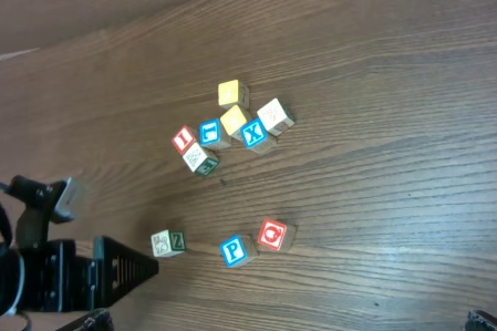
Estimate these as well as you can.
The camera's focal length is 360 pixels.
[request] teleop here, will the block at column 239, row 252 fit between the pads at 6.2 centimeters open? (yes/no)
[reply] Yes.
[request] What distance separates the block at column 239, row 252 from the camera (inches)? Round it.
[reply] 17 inches or so.
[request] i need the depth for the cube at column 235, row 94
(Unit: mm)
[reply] Approximately 456 millimeters.
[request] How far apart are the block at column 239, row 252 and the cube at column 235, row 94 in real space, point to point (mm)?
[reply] I get 199 millimeters.
